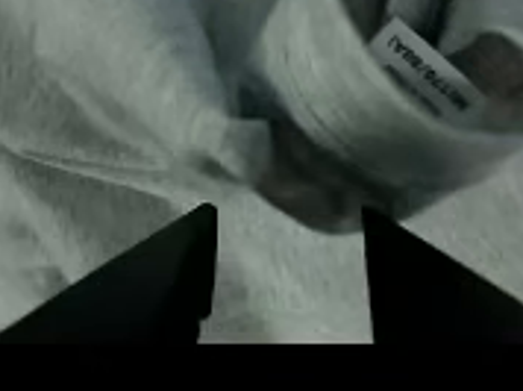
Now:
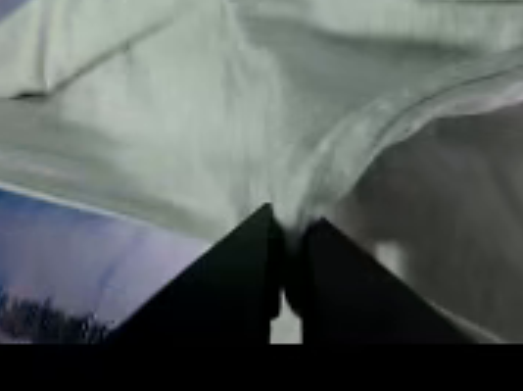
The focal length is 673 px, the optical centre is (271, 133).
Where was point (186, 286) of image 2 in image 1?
on the gripper
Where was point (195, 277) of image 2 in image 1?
on the gripper
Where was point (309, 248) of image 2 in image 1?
on the gripper
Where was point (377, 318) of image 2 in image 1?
on the gripper
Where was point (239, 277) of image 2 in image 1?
on the gripper
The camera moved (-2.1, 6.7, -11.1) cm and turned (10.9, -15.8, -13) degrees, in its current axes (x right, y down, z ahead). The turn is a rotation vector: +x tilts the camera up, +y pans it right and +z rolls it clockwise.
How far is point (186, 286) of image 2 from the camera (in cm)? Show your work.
Match in image 1: it moves with the camera, so can't triangulate
Depth ≈ 11.7 cm
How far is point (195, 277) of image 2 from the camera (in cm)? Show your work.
Match in image 1: it moves with the camera, so can't triangulate
Depth ≈ 12.0 cm
